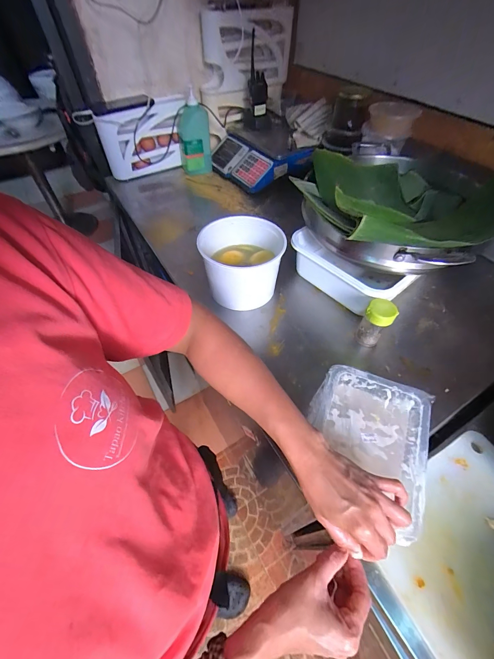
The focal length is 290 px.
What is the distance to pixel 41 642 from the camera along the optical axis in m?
0.14

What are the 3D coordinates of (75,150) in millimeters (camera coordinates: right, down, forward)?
(-817, -852, 1373)

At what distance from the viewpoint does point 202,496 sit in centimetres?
32.3

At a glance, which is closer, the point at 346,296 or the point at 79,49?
the point at 346,296

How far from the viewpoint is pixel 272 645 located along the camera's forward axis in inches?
10.05

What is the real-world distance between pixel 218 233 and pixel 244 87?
1.969 feet

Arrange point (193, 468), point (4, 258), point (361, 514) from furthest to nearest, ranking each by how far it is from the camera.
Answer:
point (193, 468) > point (361, 514) > point (4, 258)

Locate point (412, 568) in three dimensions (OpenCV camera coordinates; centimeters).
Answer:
(20.3, 29.2, 35.2)

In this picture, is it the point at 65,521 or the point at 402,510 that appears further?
the point at 402,510

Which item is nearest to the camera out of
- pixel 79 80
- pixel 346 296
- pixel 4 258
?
pixel 4 258

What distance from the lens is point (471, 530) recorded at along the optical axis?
37.8 centimetres

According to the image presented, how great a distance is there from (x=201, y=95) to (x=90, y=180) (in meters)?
0.92

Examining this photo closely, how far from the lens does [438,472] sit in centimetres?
41.6

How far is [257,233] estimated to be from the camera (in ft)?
1.89

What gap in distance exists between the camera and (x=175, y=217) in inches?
32.19

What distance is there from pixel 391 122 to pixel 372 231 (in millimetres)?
467

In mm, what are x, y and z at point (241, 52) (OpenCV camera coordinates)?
(-15, -747, 778)

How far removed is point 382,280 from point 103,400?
0.60 m

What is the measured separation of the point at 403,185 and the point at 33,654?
85.7 centimetres

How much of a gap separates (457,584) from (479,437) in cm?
20.3

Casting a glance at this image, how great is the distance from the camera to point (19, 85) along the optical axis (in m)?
1.86

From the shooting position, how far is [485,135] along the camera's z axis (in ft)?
2.01

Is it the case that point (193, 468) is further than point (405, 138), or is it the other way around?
point (405, 138)
